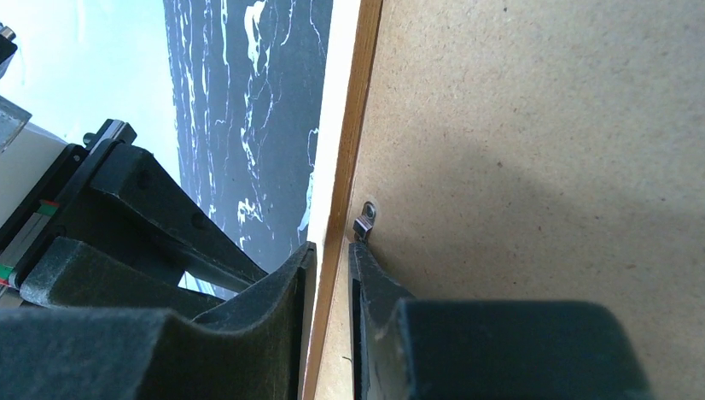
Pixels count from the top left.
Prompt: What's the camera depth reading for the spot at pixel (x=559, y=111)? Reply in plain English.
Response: The spot at pixel (x=559, y=111) appears at a camera distance of 7.8 cm.

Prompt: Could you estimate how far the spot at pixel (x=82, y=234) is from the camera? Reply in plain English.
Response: Along the camera's viewing axis, the spot at pixel (x=82, y=234) is 13.5 cm out.

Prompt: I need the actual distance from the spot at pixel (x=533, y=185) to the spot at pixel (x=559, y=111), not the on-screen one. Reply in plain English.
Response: In the real scene, the spot at pixel (x=533, y=185) and the spot at pixel (x=559, y=111) are separated by 1.7 cm, point to point.

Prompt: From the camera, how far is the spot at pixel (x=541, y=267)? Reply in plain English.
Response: In camera coordinates, the spot at pixel (x=541, y=267) has a depth of 8.8 cm.

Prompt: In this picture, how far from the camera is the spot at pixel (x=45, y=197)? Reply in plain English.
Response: The spot at pixel (x=45, y=197) has a depth from the camera of 13.1 cm.

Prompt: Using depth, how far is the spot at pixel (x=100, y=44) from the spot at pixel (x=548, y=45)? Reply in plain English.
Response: The spot at pixel (x=100, y=44) and the spot at pixel (x=548, y=45) are 51.0 cm apart.

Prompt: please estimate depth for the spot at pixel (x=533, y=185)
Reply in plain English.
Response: The estimated depth of the spot at pixel (x=533, y=185) from the camera is 8.6 cm.

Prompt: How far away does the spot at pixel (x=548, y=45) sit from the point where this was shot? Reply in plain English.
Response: The range from the camera to the spot at pixel (x=548, y=45) is 7.7 cm.

